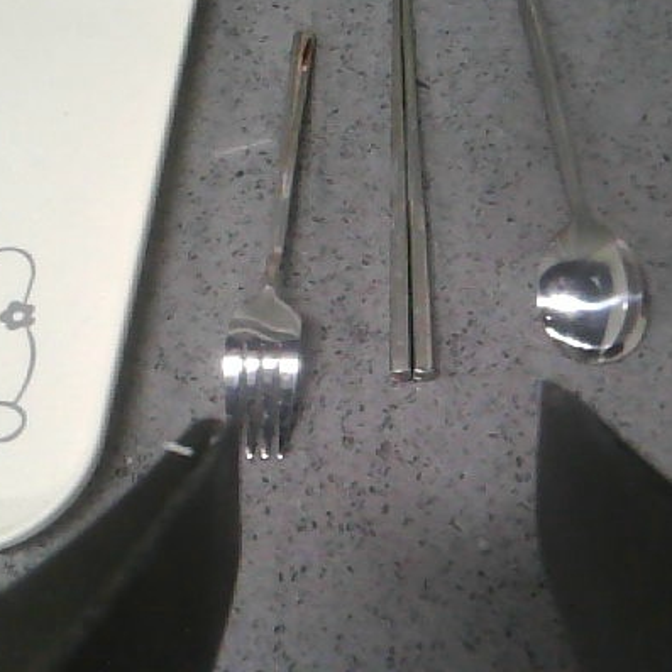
[request] From where this photo was taken, how far away is the spoon in centimetres? Return JSON.
[reply] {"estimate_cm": 28.3}
[request] The spoon, relative to the gripper: left side or right side? Return JSON.
[reply] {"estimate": "right"}
